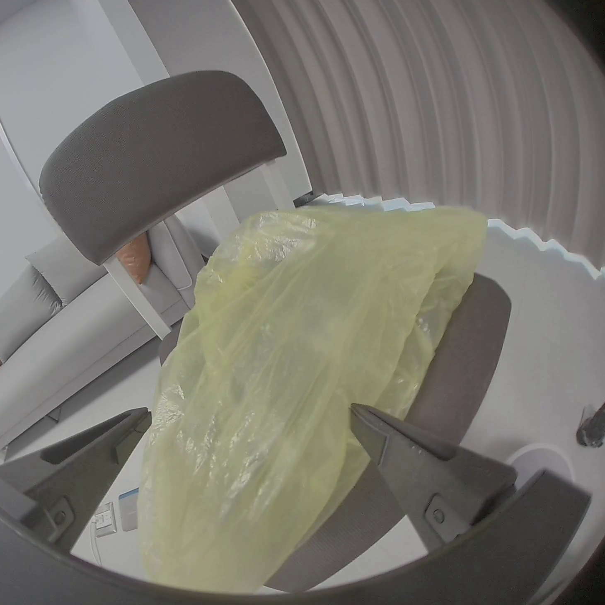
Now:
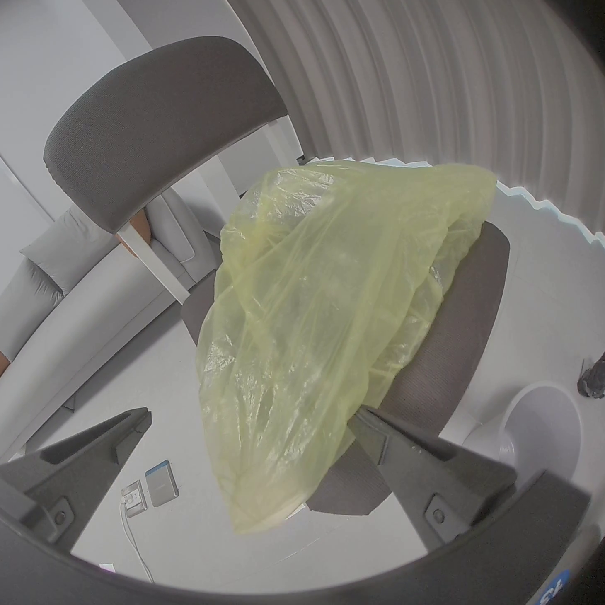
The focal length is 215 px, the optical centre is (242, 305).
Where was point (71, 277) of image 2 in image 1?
[71, 289]
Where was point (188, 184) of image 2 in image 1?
[191, 213]
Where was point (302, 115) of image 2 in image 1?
[313, 150]
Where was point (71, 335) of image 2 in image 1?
[63, 347]
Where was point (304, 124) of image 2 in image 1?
[315, 159]
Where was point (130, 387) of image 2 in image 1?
[115, 407]
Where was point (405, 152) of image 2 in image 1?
[411, 192]
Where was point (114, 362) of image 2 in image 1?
[103, 379]
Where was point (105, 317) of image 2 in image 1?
[97, 335]
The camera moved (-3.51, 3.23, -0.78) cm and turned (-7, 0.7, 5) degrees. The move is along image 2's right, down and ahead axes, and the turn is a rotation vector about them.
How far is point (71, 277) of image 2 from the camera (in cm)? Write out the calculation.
Same point in image 1: (71, 289)
Lens distortion: too large to triangulate
Depth by eye ≈ 108.1 cm
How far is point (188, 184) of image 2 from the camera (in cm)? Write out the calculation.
Same point in image 1: (191, 213)
Lens distortion: too large to triangulate
Depth by eye ≈ 99.6 cm
